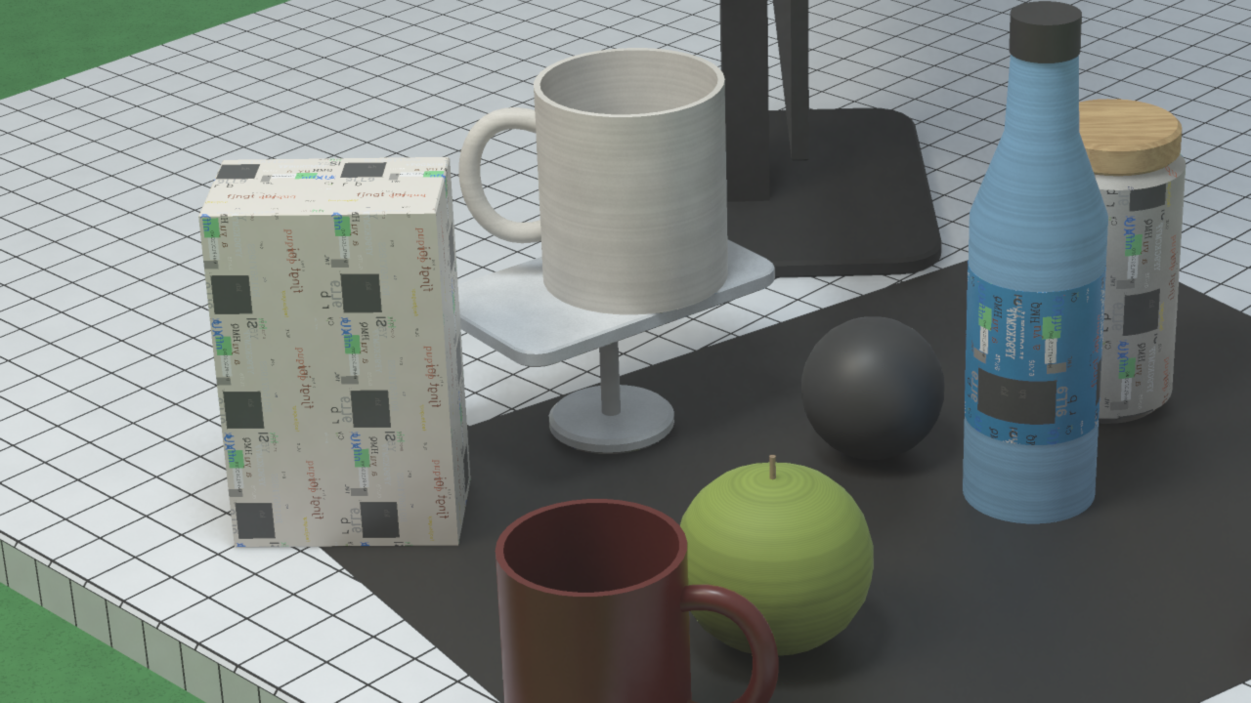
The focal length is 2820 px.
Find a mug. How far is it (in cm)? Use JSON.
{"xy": [620, 179], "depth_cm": 126.3}
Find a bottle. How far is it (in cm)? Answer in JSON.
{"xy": [1036, 290], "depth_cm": 121.4}
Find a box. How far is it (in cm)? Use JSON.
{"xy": [338, 351], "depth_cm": 122.2}
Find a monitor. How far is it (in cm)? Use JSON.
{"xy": [844, 177], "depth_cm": 160.1}
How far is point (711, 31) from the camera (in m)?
1.850
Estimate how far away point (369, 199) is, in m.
1.204
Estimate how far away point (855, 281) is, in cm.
150.0
